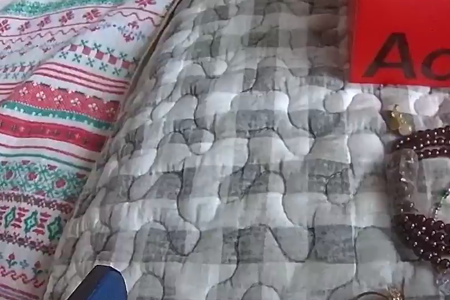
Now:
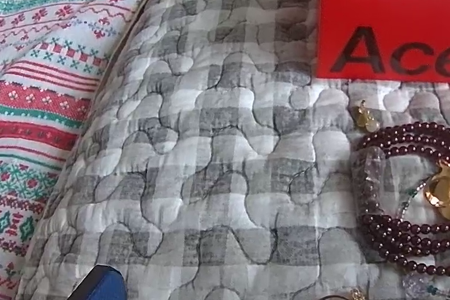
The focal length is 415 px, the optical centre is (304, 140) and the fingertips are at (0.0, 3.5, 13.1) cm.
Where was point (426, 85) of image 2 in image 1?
out of view
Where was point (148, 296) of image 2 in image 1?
[185, 293]
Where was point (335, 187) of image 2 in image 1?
[370, 188]
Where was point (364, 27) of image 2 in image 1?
[397, 33]
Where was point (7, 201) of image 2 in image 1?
[34, 201]
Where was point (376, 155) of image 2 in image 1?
[410, 157]
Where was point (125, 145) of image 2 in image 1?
[160, 145]
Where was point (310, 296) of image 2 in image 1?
[348, 293]
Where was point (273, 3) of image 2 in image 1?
[305, 9]
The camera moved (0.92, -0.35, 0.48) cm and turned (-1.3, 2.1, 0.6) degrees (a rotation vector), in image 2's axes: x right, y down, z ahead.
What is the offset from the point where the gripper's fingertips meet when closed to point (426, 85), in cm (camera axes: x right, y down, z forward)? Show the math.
Match in image 1: out of view, so can't triangulate
Depth ≈ 21.0 cm
Right of the camera ≈ 6.4 cm
Down from the camera ≈ -2.9 cm
From the fingertips = (right, down, depth) - fingertips = (6.4, -2.9, 21.0) - (0.0, 3.5, 13.1) = (6.4, -6.4, 7.9) cm
Is that point where the fingertips would close? no
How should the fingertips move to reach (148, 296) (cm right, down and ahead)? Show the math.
Match in image 1: (185, 293)
Lens distortion: too large to triangulate
Depth ≈ 14.4 cm
Right of the camera ≈ -6.0 cm
Down from the camera ≈ 6.0 cm
From the fingertips = (right, down, depth) - fingertips = (-6.0, 6.0, 14.4) - (0.0, 3.5, 13.1) = (-6.0, 2.5, 1.3) cm
Is that point where the fingertips would close? no
